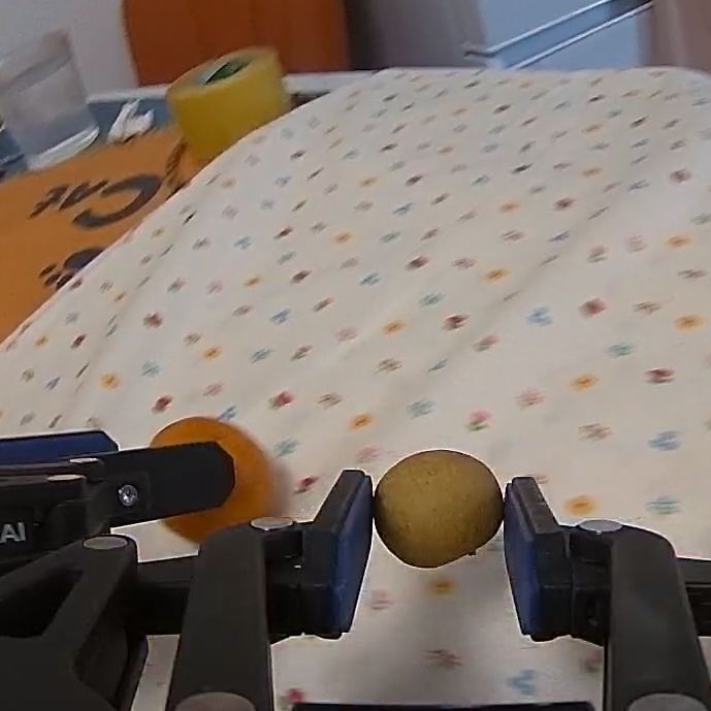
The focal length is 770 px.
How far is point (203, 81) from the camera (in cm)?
50.5
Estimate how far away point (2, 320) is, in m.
0.399
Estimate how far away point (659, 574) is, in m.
0.083
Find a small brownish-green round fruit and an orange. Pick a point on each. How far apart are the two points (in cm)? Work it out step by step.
Small brownish-green round fruit: at (434, 498), depth ≈ 13.0 cm
Orange: at (257, 493), depth ≈ 22.7 cm
Difference in the image plane ≈ 6.1 cm
Depth difference = 22.7 - 13.0 = 9.7 cm
Total distance = √(difference in the image plane² + depth difference²) = √(6.1² + 9.7²) = 11.5 cm
